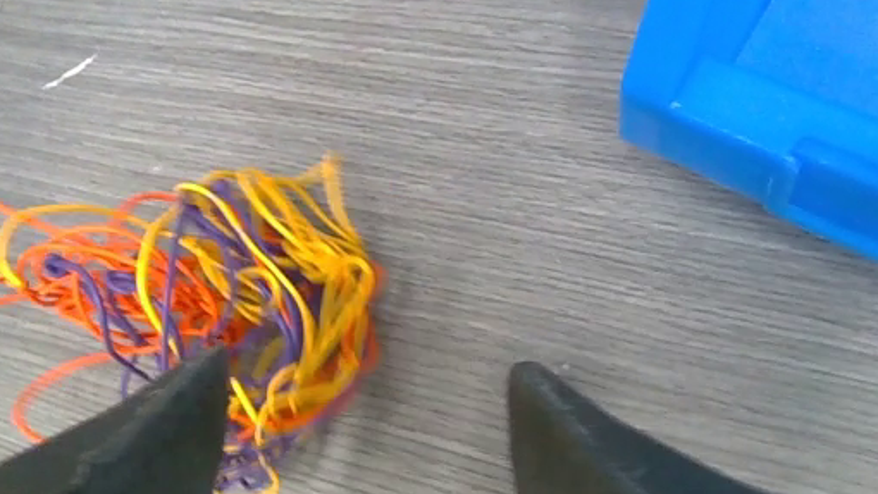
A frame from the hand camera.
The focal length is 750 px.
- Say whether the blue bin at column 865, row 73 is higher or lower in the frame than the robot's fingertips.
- Higher.
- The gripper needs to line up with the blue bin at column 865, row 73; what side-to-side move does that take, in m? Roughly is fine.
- 0.13m to the right.
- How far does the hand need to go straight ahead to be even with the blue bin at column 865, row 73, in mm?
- 91mm.
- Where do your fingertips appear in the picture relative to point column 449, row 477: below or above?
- Above.
